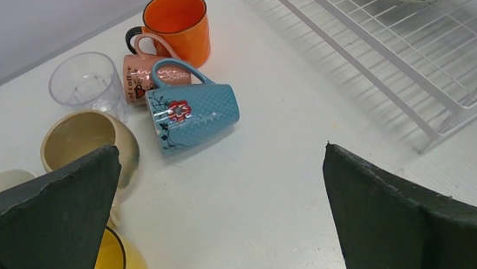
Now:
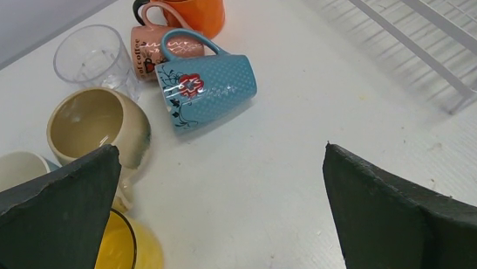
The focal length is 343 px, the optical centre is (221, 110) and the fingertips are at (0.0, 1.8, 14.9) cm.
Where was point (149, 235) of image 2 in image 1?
[135, 253]
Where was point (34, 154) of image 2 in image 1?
[28, 171]
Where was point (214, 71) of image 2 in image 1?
[201, 98]
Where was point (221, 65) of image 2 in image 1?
[207, 93]
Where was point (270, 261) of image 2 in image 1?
out of view
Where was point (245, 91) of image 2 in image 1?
[229, 117]
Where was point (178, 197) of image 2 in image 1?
[163, 216]
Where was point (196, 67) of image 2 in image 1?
[184, 94]
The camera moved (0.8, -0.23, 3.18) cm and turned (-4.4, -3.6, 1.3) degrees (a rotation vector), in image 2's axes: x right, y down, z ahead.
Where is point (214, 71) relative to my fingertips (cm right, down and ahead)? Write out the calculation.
Same point in image 1: (201, 98)
Lens distortion: small
Corrected for the turn = (201, 98) rotated by (4.4, 3.6, -1.3) degrees = (222, 72)
Disparity in x = 222 - 214 = 8 px, too small to triangulate
Depth ≈ 37.2 cm
Right of the camera = (x - centre x) · depth / focal length = (214 - 221) · 37.2 / 343 = -0.8 cm
Down from the camera = (y - centre y) · depth / focal length = (71 - 110) · 37.2 / 343 = -4.2 cm
Offset = (right, down, depth) - fingertips = (-0.8, -4.2, 37.2) - (0.0, 1.8, 14.9) = (-0.8, -6.0, 22.3) cm
Between the fingers? no
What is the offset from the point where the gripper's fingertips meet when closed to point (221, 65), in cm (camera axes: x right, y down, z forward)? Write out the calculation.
Same point in image 1: (207, 93)
Lens distortion: small
Corrected for the turn = (207, 93) rotated by (4.4, 3.6, -1.3) degrees = (228, 67)
Disparity in x = 228 - 221 = 7 px, too small to triangulate
Depth ≈ 37.8 cm
Right of the camera = (x - centre x) · depth / focal length = (221 - 221) · 37.8 / 343 = 0.0 cm
Down from the camera = (y - centre y) · depth / focal length = (65 - 110) · 37.8 / 343 = -5.0 cm
Offset = (right, down, depth) - fingertips = (0.0, -5.0, 37.8) - (0.0, 1.8, 14.9) = (0.0, -6.8, 22.9) cm
Between the fingers? no
